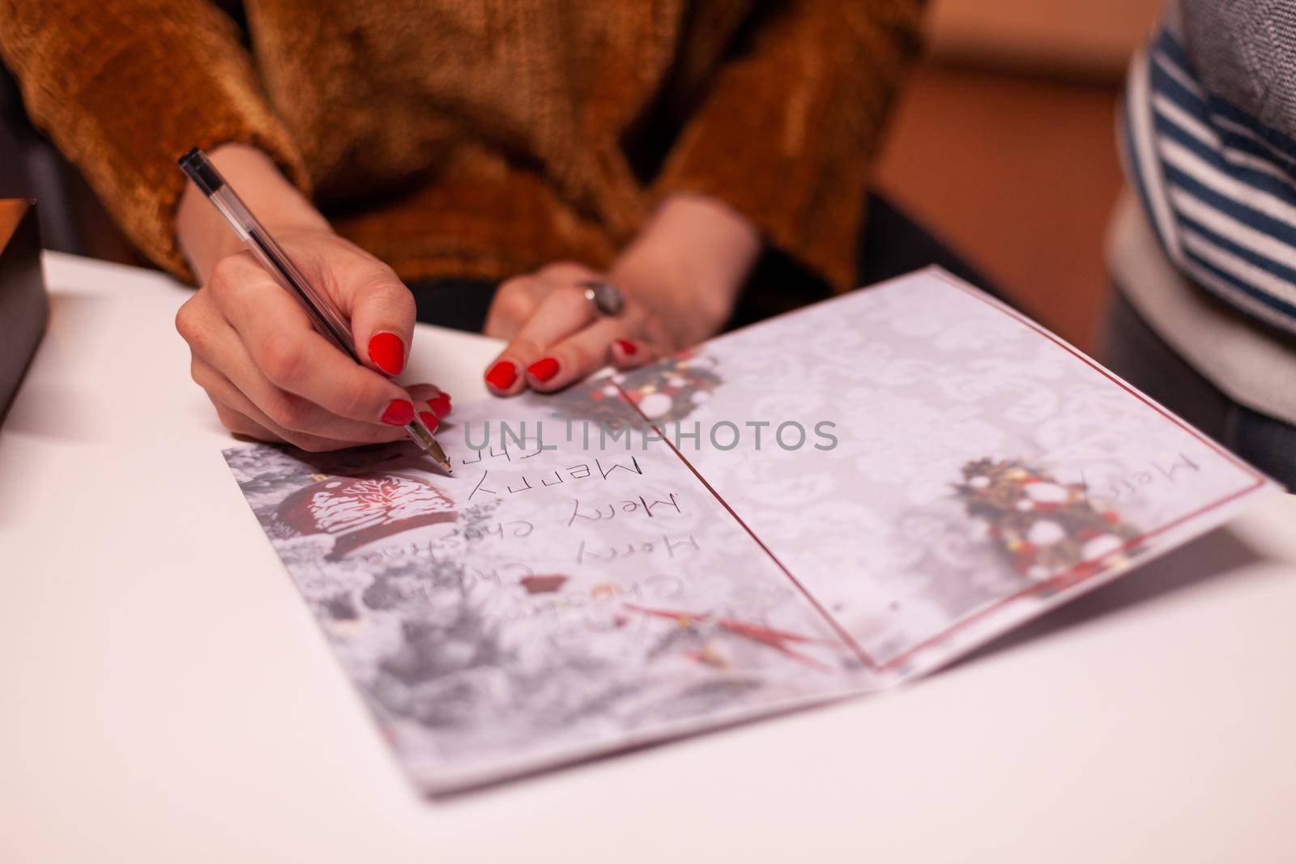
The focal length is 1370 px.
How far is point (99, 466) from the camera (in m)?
0.447
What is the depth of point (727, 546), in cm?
40.9
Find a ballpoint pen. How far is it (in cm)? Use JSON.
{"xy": [289, 274], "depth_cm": 43.1}
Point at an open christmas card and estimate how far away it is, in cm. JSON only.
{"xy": [731, 526], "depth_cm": 41.6}
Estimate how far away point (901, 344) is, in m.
0.479
